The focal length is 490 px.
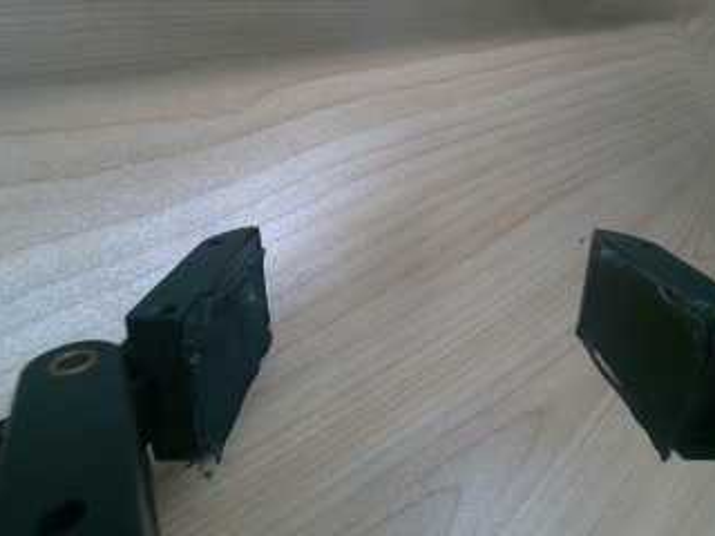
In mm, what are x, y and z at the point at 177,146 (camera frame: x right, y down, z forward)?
(-47, -32, 130)

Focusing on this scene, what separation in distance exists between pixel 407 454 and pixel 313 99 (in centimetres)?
11.0

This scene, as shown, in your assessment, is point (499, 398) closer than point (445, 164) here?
Yes

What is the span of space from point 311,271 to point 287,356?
0.080ft

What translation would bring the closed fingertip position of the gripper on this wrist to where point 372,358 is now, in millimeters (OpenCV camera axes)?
(-15, 18, 19)

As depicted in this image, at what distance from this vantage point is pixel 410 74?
0.181 meters

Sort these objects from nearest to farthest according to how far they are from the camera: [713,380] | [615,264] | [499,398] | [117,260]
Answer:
[713,380], [615,264], [117,260], [499,398]

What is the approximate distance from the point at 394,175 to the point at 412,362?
62mm

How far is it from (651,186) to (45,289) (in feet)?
0.818

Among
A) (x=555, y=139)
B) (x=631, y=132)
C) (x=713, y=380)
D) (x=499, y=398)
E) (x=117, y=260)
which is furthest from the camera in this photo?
(x=631, y=132)

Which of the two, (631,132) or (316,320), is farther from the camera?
(631,132)

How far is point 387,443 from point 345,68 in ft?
0.402

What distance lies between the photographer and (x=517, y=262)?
0.552ft

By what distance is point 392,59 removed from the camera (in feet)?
0.590

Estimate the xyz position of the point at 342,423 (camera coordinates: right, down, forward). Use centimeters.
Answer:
(-0.3, 3.9, 12.1)

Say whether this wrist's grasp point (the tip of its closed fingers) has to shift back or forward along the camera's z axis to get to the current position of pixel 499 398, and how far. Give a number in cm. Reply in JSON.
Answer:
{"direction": "forward", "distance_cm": 3.2}

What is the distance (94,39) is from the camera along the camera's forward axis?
5.16 inches

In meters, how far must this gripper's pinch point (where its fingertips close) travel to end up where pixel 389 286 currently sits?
0.032

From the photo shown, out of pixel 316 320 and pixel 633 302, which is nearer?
pixel 633 302

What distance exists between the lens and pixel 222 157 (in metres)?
0.134

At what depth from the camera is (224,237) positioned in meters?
0.096

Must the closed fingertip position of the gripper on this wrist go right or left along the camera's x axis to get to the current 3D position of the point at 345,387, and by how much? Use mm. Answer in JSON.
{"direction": "left", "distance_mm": 22}

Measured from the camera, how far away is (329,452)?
11.7cm

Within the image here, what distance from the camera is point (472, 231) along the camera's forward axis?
6.49 inches

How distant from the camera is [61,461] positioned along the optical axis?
2.13 inches

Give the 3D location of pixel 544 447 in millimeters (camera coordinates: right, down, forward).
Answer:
(57, 55, 143)

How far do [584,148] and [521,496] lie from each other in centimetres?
15.6
